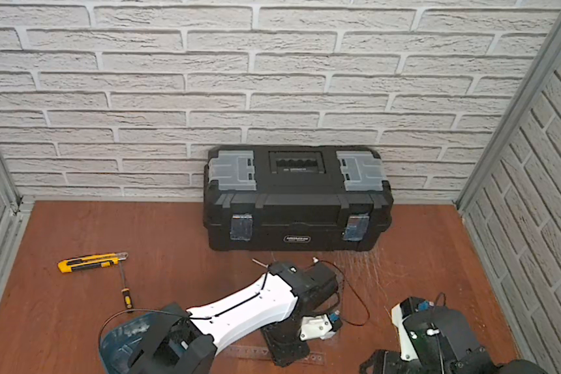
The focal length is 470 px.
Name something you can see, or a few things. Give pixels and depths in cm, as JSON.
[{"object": "small black yellow screwdriver", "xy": [128, 301], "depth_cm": 102.2}, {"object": "yellow black utility knife", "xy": [95, 260], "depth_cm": 110.7}, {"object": "black plastic toolbox", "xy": [290, 197], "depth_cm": 99.5}]
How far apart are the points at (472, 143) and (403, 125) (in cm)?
18.4
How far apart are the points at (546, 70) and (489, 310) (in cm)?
50.2
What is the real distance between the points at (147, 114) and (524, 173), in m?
0.845
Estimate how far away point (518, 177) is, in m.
1.055
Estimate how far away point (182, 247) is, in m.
1.137
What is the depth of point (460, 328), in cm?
54.4
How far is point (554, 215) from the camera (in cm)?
94.0
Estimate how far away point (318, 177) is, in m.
1.040
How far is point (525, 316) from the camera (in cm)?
102.7
